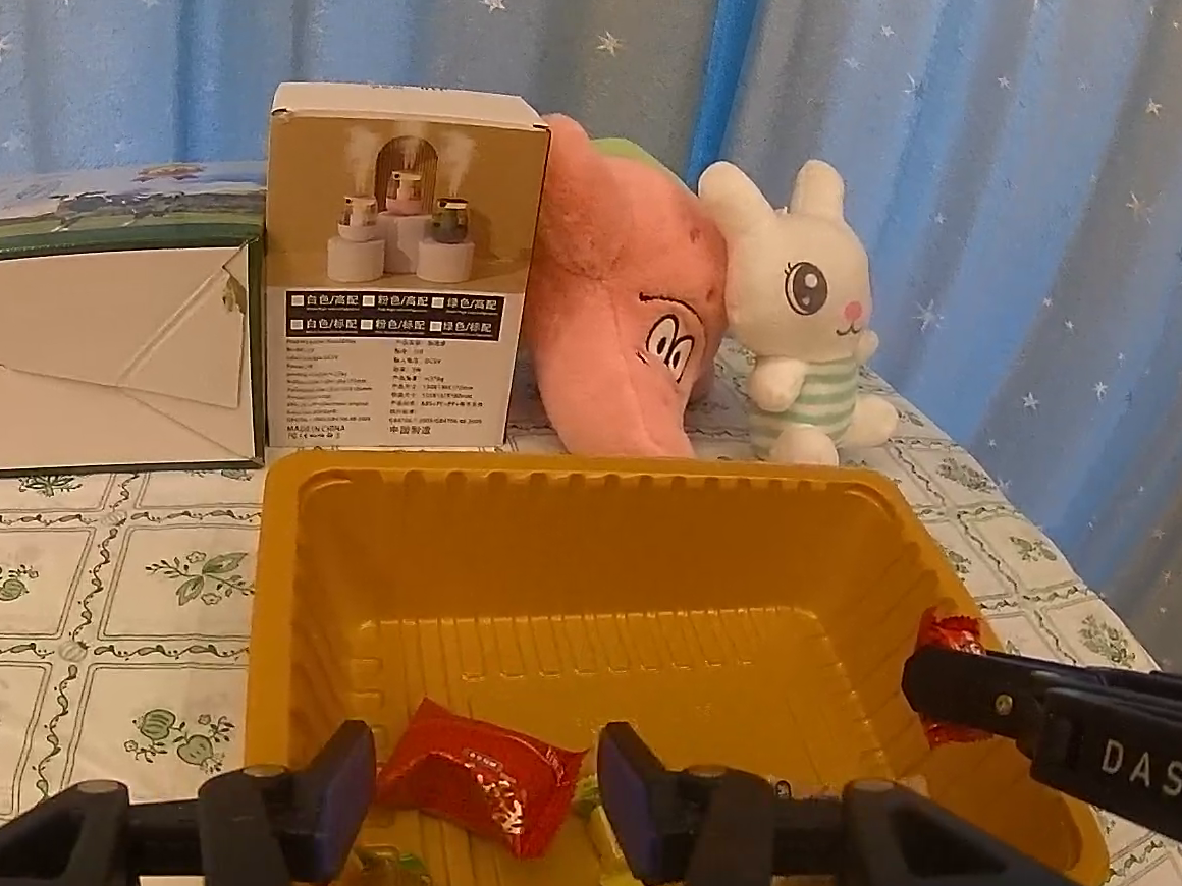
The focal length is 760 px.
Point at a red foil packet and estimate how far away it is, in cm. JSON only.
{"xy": [500, 784], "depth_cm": 22.6}
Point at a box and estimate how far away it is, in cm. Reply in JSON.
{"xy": [405, 197], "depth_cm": 33.1}
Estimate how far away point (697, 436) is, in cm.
45.9
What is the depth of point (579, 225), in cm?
37.0
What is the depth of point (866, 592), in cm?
31.4
